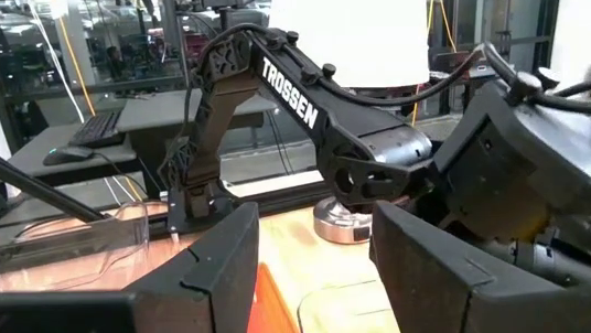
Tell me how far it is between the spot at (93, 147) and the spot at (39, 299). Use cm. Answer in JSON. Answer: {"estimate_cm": 113.9}
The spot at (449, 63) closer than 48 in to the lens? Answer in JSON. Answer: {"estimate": false}
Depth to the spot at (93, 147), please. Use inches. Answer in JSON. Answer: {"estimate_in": 40.2}
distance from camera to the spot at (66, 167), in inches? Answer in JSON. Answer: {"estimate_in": 36.1}
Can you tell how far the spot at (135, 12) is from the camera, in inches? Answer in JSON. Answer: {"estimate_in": 124.5}
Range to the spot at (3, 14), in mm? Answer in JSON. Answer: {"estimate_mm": 2925}
